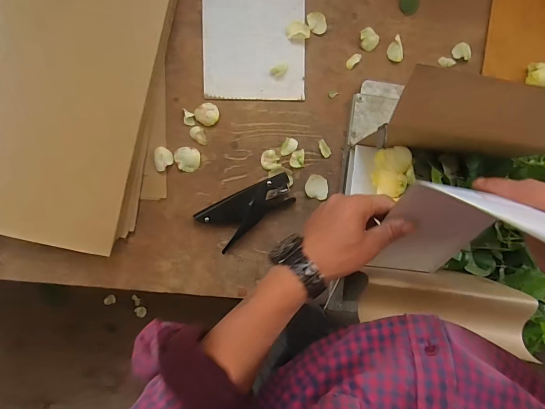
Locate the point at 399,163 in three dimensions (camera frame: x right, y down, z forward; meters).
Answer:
(0.172, -0.055, 0.450)

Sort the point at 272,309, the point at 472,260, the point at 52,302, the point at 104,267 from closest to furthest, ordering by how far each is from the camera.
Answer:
the point at 272,309 < the point at 472,260 < the point at 104,267 < the point at 52,302

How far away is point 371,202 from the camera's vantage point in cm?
34.7

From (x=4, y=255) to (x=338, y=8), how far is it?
63.5cm

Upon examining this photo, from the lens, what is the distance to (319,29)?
20.59 inches

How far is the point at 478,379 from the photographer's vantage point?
10.32 inches

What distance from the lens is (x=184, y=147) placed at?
1.758 ft

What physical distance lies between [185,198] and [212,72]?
199mm

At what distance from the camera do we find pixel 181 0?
20.54 inches

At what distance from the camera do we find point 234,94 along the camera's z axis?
0.54 m

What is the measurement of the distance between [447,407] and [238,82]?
0.48m

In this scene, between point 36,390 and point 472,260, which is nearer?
point 472,260

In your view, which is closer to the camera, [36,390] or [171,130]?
[171,130]

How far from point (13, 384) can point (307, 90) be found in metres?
1.49

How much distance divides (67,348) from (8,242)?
948 millimetres

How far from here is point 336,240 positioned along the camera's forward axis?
33.0cm

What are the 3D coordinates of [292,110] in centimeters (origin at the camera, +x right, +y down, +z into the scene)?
(3.2, -14.7, 53.4)

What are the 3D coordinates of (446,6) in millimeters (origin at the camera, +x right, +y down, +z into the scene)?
(279, -317, 527)

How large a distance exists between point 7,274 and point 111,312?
32.23 inches

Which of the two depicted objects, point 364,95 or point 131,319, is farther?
point 131,319

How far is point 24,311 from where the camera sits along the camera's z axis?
1261mm

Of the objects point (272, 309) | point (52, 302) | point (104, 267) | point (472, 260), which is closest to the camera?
point (272, 309)

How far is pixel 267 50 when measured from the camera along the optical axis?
20.83 inches
